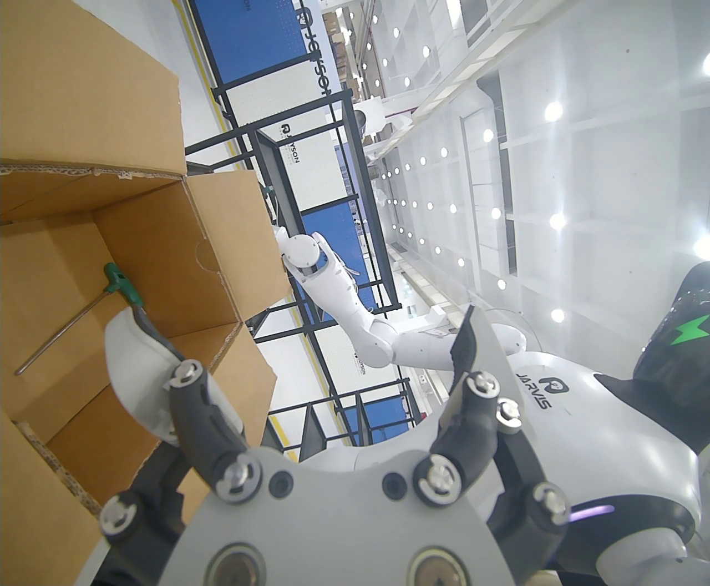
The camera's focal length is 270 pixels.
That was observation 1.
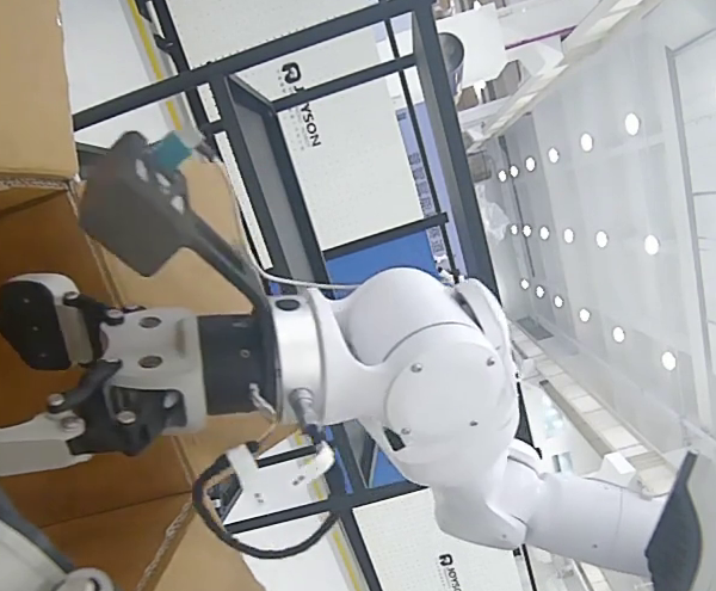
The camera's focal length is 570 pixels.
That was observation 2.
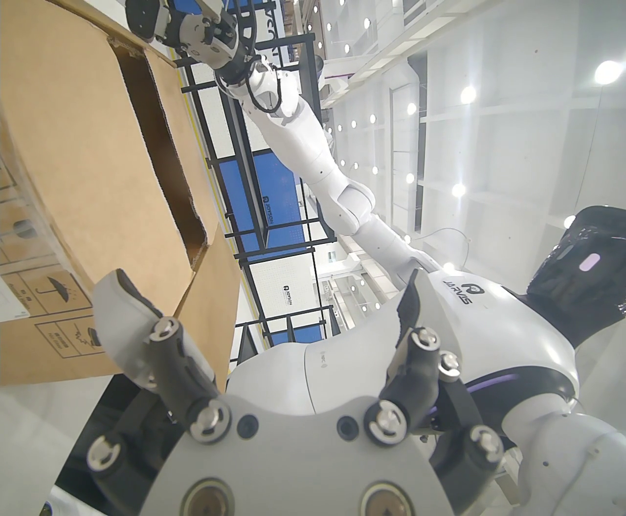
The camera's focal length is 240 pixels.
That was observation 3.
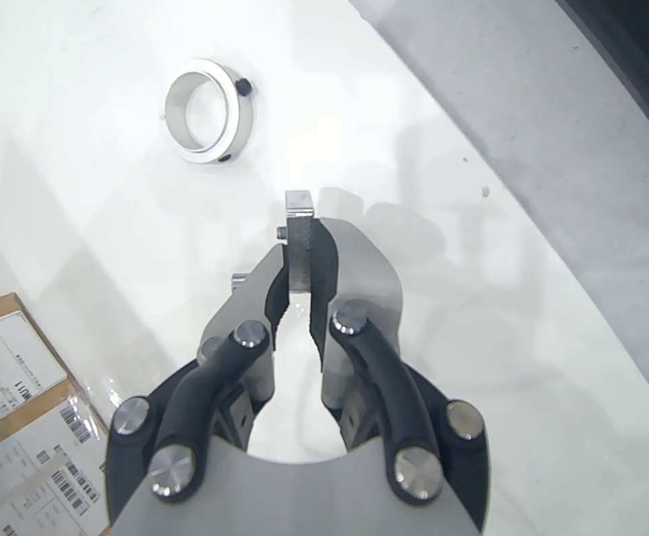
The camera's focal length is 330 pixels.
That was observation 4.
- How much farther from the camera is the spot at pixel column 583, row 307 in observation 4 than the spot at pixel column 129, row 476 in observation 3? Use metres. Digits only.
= 0.08
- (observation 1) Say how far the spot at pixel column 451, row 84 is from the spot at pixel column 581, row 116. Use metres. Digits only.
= 2.08
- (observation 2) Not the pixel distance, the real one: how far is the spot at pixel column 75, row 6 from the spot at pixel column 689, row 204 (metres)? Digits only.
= 5.15
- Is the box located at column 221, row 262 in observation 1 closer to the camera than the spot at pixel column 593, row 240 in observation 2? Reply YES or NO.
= YES
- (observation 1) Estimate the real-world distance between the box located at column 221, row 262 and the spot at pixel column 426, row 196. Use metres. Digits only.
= 7.00
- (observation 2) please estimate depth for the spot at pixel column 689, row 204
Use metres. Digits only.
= 5.43
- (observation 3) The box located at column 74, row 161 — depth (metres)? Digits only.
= 0.12
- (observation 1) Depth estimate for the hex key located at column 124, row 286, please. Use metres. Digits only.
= 0.38
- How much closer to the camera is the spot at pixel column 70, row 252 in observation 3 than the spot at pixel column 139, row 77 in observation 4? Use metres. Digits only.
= 0.05
